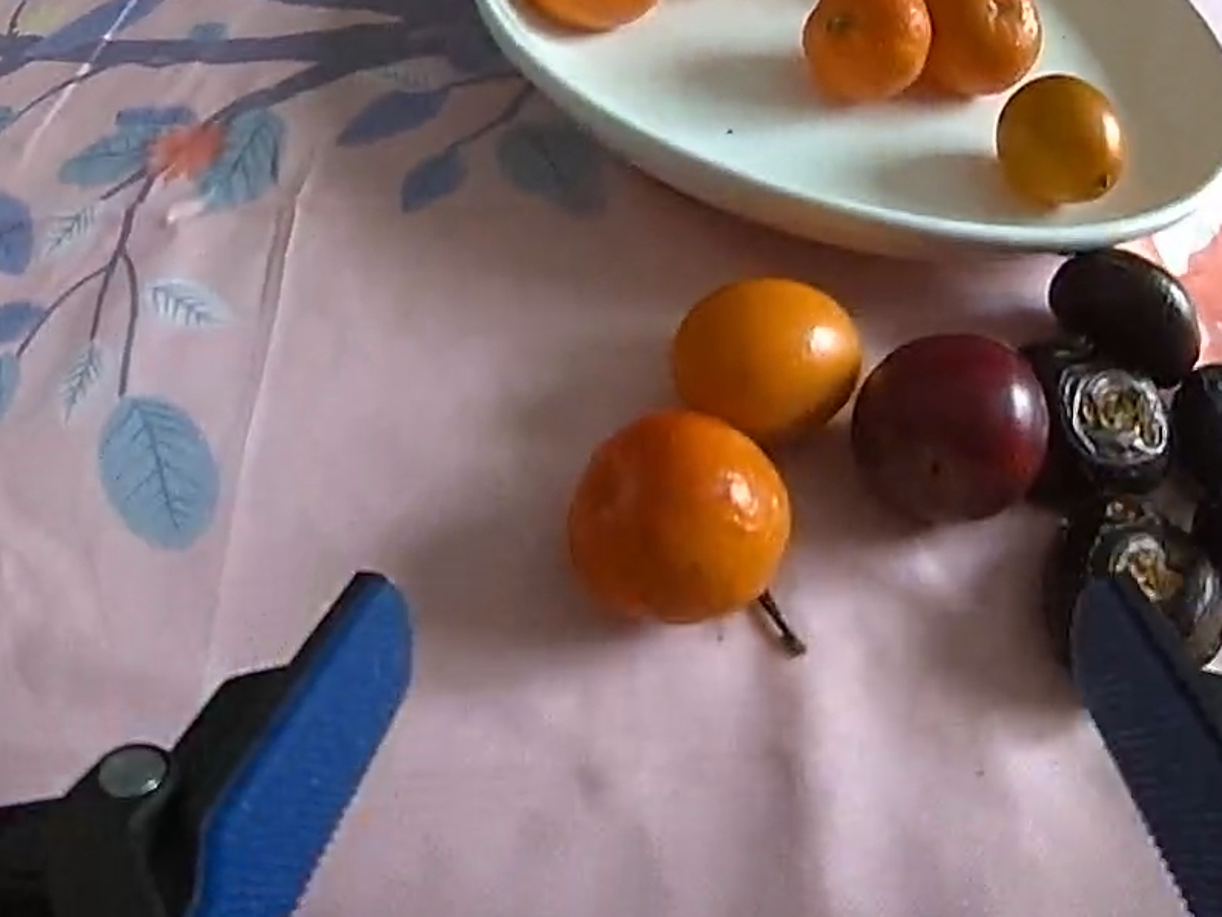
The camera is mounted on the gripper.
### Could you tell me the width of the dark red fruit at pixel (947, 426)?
around 40 millimeters

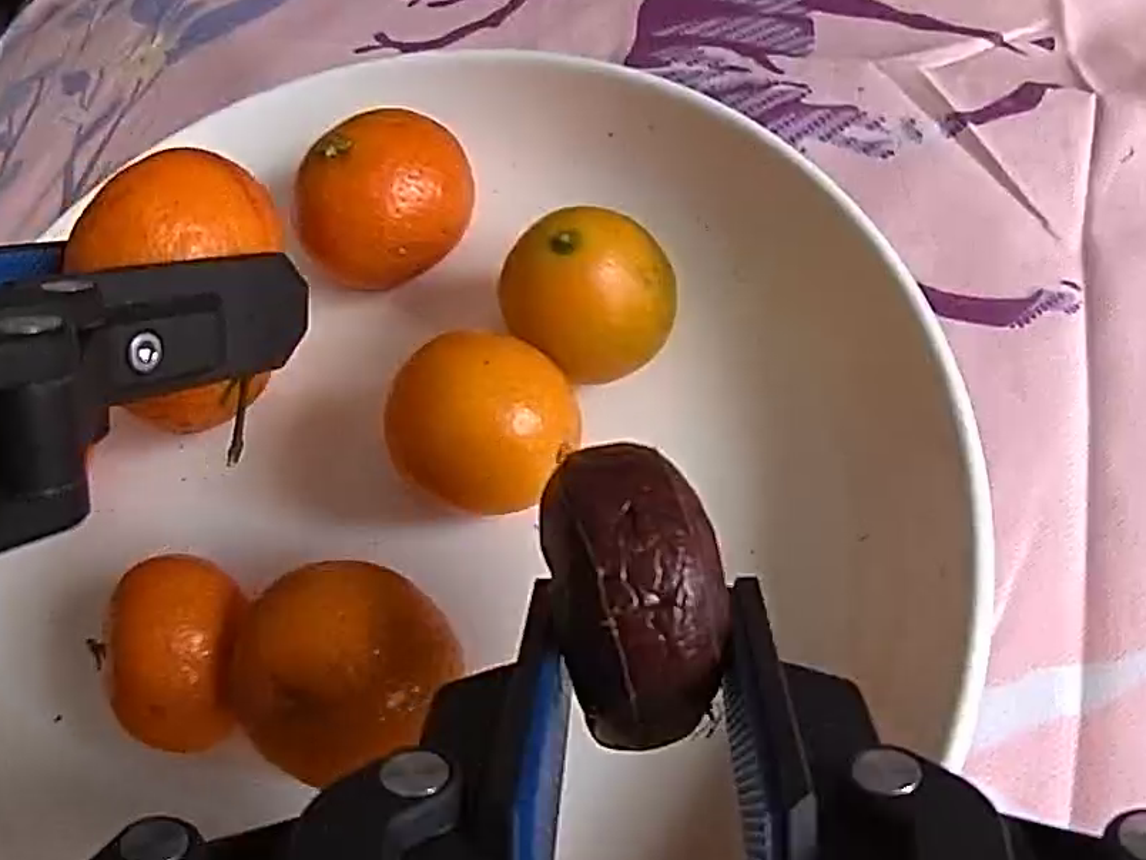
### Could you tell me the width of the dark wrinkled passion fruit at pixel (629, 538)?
around 21 millimeters

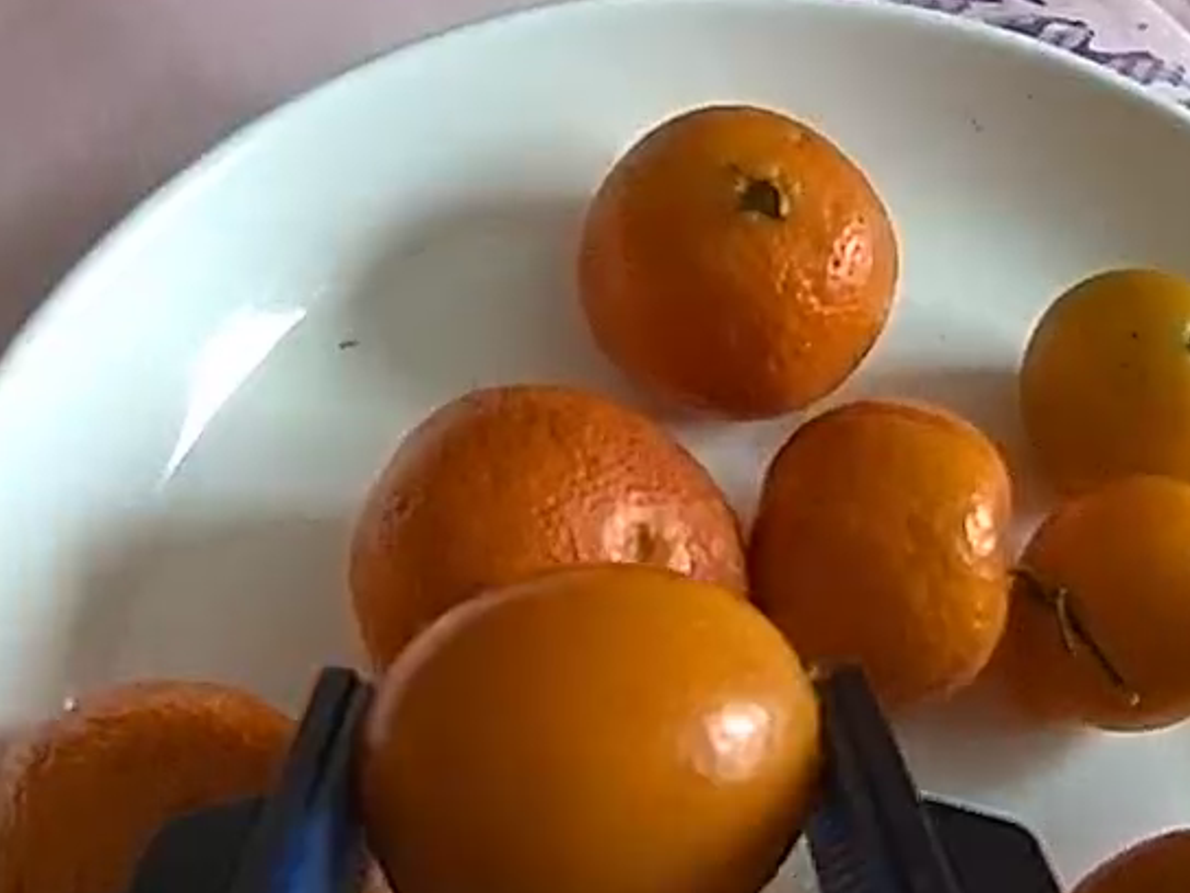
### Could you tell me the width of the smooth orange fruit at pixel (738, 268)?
around 43 millimeters

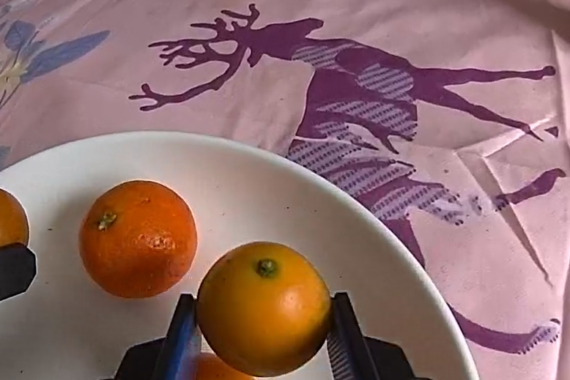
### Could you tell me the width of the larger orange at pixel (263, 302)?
around 32 millimeters

